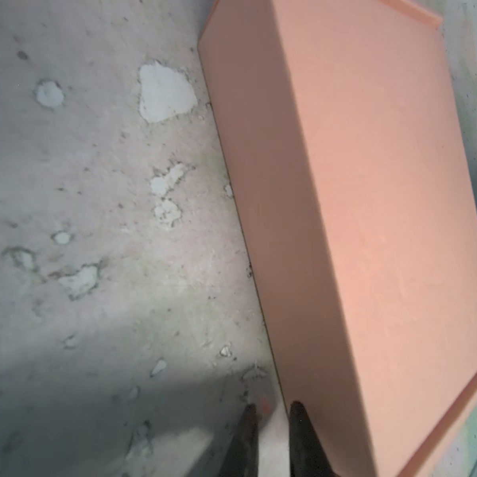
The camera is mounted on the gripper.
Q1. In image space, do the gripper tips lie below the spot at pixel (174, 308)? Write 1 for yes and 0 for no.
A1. 1.

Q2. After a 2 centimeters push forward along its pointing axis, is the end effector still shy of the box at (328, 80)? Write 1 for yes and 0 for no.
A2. 1

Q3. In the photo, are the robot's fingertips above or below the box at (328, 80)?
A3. In the photo, the robot's fingertips are below the box at (328, 80).

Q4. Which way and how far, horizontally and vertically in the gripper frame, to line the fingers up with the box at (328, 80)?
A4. Shift 18 millimeters right and 97 millimeters up.

